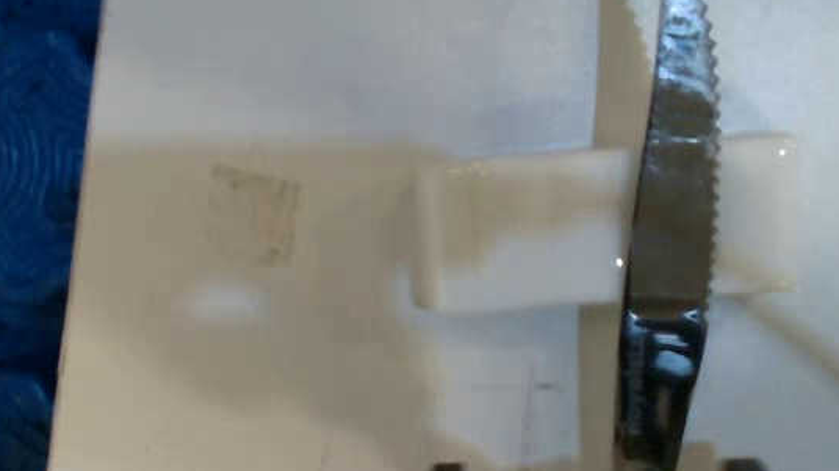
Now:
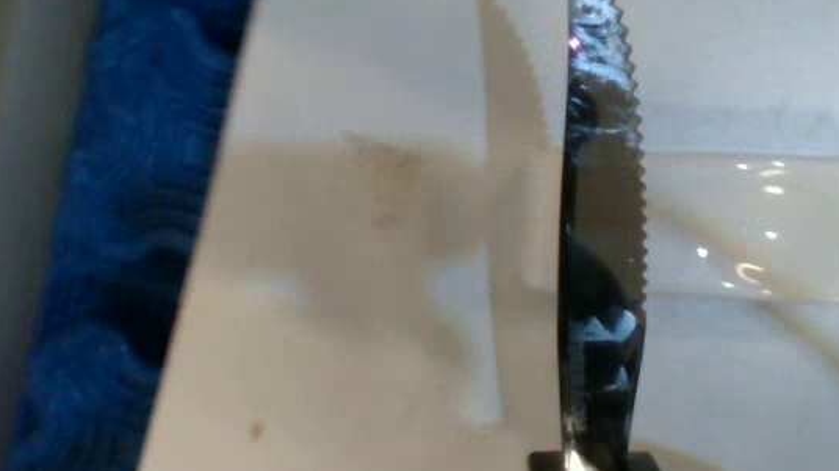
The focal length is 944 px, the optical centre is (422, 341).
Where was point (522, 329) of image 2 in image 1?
[433, 356]
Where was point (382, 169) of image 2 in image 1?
[259, 200]
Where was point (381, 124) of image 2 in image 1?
[251, 150]
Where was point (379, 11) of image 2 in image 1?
[232, 27]
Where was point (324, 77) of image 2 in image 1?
[181, 105]
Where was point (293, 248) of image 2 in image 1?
[172, 295]
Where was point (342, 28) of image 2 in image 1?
[193, 50]
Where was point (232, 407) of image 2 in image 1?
out of view
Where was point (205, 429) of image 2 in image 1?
out of view
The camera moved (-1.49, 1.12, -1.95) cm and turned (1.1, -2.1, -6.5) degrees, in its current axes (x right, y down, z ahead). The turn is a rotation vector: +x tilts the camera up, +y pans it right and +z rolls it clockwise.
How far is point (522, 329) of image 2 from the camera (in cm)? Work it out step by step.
Same point in image 1: (433, 356)
Lens distortion: small
Without the rotation = (433, 356) rotated by (-1.1, 2.1, 6.5) degrees = (465, 377)
Shift in x = 465 - 522 = -57 px
Pixels from centre = 465 - 422 = 43 px
Depth = (focal length * move right - pixels from centre * move ahead) / shift = (944 * (-1.49) - 43 * (-1.95)) / (-57) = (-1406.56 - (-83.85)) / (-57) = -1322.71 / (-57) = 23.2 cm
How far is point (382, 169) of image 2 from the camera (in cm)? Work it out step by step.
Same point in image 1: (259, 200)
Lens distortion: small
Without the rotation = (259, 200) rotated by (-1.1, 2.1, 6.5) degrees = (311, 204)
Shift in x = 311 - 382 = -71 px
Pixels from centre = 311 - 422 = -111 px
Depth = (focal length * move right - pixels from centre * move ahead) / shift = (944 * (-1.49) - (-111) * (-1.95)) / (-71) = (-1406.56 - 216.45) / (-71) = -1623.01 / (-71) = 22.9 cm
